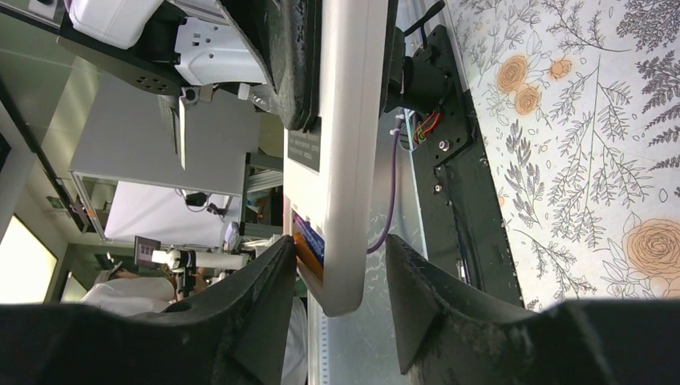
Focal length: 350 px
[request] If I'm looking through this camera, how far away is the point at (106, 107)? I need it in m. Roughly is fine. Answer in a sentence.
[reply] The estimated depth of the point at (106, 107) from the camera is 2.15 meters.
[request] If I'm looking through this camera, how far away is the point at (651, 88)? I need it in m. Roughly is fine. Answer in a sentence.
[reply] The estimated depth of the point at (651, 88) from the camera is 0.25 meters.
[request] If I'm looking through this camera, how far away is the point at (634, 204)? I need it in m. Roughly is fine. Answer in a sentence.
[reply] The estimated depth of the point at (634, 204) from the camera is 0.25 meters.
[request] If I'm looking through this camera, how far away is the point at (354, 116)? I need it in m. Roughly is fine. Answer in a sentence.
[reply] The estimated depth of the point at (354, 116) from the camera is 0.10 meters.
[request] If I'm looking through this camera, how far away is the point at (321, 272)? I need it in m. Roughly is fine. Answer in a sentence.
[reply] The estimated depth of the point at (321, 272) from the camera is 0.11 meters.
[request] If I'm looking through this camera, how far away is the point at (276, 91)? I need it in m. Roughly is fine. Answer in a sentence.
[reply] The estimated depth of the point at (276, 91) from the camera is 0.11 meters.
